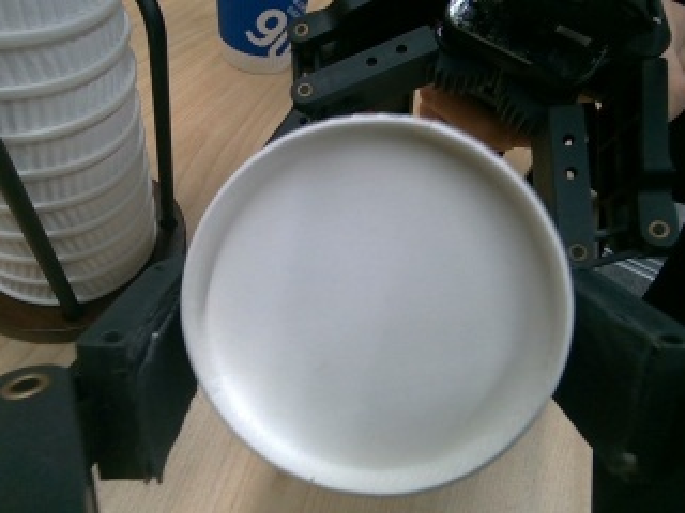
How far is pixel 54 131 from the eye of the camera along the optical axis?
0.135 metres

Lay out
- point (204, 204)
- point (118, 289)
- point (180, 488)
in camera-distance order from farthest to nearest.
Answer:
1. point (204, 204)
2. point (118, 289)
3. point (180, 488)

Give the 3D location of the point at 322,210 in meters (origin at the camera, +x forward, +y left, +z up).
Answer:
(0.071, 0.003, 0.007)

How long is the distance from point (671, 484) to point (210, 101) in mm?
326

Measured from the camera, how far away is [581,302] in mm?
80

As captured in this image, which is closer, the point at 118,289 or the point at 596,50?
the point at 596,50

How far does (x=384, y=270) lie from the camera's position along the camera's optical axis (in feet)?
0.237

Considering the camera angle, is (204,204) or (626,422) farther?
(204,204)

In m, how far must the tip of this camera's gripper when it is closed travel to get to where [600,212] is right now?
0.083

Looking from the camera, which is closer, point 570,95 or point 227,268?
point 227,268

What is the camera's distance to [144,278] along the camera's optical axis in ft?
0.276

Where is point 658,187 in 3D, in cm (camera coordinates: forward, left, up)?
(13.2, -8.7, 1.9)

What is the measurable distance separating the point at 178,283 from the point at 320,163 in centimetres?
3.6

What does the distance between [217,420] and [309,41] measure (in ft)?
0.503

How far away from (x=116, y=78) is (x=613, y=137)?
0.156 meters

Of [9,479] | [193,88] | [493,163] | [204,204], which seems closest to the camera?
[9,479]

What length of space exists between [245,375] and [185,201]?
8.30 inches

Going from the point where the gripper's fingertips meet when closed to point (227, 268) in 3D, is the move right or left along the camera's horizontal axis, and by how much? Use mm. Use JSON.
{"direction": "left", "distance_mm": 21}

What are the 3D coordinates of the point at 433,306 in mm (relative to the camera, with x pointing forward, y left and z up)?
(73, -14, -8)

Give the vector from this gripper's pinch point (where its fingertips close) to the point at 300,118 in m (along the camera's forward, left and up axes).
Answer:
(0.039, 0.017, 0.053)

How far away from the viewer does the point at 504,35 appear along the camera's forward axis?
0.139 metres

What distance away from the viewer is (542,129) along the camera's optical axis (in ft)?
0.468

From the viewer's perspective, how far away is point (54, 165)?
0.144 meters

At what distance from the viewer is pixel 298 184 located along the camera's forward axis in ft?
0.231

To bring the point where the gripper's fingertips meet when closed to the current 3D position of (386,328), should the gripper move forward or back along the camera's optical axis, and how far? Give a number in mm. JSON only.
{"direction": "back", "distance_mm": 41}

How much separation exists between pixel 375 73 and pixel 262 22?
0.224 m

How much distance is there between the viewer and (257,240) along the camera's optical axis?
72mm
